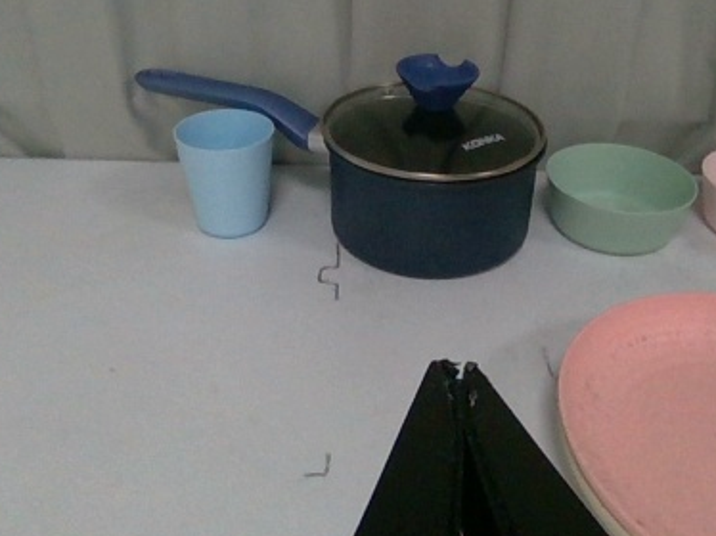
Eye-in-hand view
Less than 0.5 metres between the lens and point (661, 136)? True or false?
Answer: False.
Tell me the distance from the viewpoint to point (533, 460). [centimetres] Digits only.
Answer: 8.1
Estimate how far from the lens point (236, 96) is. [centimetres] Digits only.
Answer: 61.8
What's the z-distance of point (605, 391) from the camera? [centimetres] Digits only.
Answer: 45.1
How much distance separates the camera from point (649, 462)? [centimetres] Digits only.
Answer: 41.5
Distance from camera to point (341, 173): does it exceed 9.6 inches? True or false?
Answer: True.
